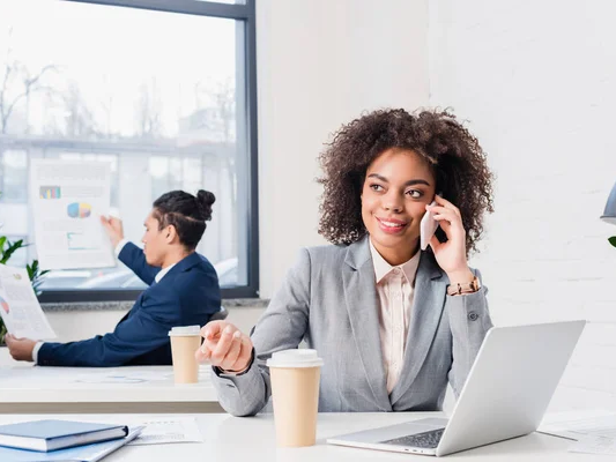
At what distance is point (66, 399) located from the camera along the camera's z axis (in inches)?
87.1

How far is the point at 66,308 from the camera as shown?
12.1 ft

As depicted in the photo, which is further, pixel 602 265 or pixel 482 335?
pixel 602 265

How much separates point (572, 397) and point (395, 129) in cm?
155

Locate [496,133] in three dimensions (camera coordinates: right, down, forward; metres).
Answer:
(0.79, -0.41, 3.54)

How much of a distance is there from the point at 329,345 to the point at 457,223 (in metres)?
0.37

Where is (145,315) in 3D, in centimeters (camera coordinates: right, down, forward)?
(-57, 29, 296)

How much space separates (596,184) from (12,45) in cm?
259

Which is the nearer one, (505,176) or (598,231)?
(598,231)

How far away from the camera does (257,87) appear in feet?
13.7

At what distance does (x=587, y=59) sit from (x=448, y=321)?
5.17 feet

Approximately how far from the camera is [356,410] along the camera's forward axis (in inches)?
69.5

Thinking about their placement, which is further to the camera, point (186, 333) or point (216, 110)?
point (216, 110)

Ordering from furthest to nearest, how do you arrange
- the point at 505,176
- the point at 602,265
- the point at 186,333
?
the point at 505,176
the point at 602,265
the point at 186,333

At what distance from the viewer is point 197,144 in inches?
163

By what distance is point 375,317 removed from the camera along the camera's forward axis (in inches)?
71.0

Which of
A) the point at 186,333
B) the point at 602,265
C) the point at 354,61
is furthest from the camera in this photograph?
the point at 354,61

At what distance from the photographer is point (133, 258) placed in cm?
370

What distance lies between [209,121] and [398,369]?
2.60 metres

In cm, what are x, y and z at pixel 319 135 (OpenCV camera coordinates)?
(6, -45, 404)

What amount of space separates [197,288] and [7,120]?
4.68ft

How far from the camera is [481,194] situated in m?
2.07

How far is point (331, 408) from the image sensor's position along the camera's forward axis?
1794mm
